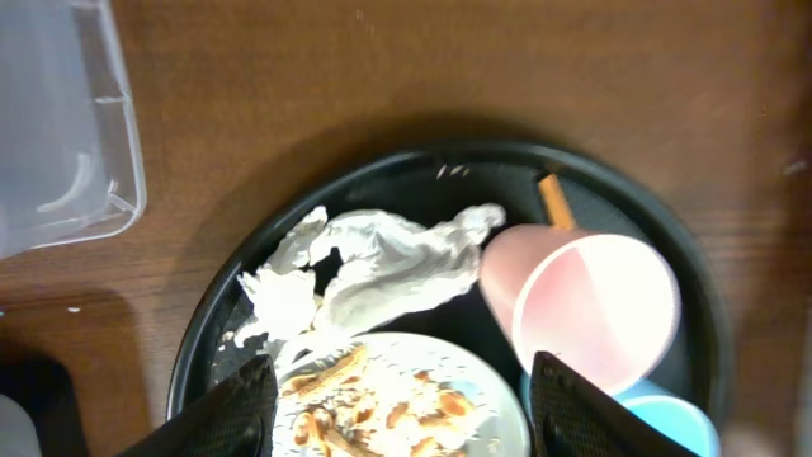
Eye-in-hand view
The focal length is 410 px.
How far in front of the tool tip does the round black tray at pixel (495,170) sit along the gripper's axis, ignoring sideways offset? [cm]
16.9 centimeters or so.

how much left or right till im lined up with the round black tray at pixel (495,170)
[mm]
Looks like 53 millimeters to the right.

